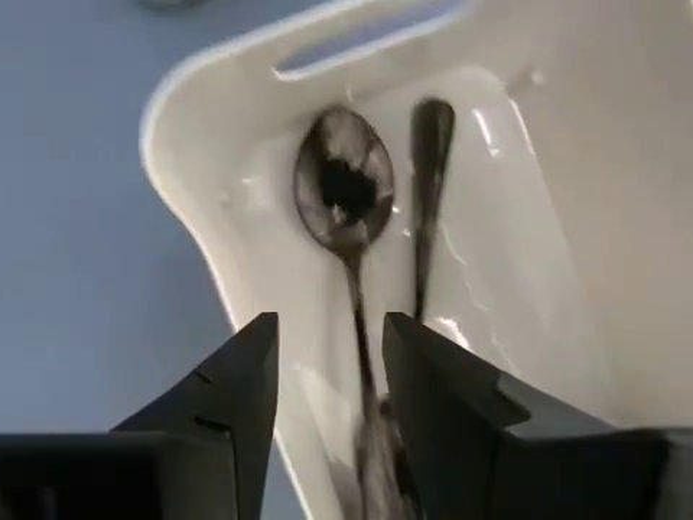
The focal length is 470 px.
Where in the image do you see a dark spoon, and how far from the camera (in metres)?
(347,188), 0.188 metres

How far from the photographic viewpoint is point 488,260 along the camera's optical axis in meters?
0.199

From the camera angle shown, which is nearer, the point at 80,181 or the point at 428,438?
the point at 428,438

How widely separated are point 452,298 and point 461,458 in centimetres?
12.8

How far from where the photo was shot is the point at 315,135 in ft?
0.605

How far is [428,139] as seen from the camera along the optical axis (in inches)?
7.49

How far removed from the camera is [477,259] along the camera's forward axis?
0.199 metres

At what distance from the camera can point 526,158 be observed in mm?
196

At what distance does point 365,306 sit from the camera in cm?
19.7

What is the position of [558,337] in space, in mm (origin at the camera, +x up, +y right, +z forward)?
(-32, 86, 203)

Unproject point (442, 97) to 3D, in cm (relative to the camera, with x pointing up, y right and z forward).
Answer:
(6.3, 3.7, 18.9)

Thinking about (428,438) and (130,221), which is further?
(130,221)

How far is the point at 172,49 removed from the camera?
0.612ft

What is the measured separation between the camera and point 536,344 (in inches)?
8.00

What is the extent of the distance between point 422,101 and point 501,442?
15.1 cm

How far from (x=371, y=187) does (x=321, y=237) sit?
0.028m

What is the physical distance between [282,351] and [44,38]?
16.2 centimetres
